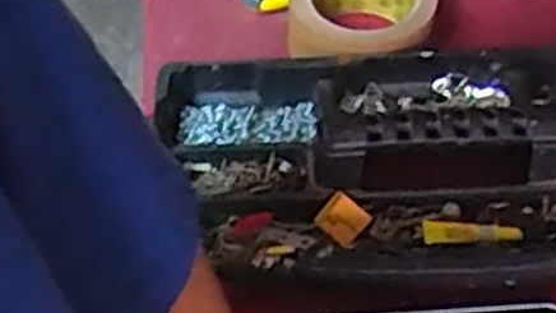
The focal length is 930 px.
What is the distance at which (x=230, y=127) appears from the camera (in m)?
0.654

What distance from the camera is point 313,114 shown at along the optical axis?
25.85 inches

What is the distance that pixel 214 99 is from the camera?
0.658 meters

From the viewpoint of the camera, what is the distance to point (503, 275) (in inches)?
21.89

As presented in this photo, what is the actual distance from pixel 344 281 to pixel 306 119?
0.486ft

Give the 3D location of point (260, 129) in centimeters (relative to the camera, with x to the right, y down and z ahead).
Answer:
(-1.3, -1.9, 65.9)

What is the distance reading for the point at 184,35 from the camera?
0.709m

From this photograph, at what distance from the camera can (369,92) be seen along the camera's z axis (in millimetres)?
653

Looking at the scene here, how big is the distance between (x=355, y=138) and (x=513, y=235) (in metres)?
0.113

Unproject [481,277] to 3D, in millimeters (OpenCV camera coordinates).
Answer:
(120, 71, 555)

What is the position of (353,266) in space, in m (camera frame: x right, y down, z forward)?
(0.044, 0.064, 0.549)

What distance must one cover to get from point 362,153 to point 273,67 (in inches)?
4.35

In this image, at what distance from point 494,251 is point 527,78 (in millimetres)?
149

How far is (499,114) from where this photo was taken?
573 millimetres

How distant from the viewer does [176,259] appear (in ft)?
1.184

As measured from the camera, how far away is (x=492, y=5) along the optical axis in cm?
76.9
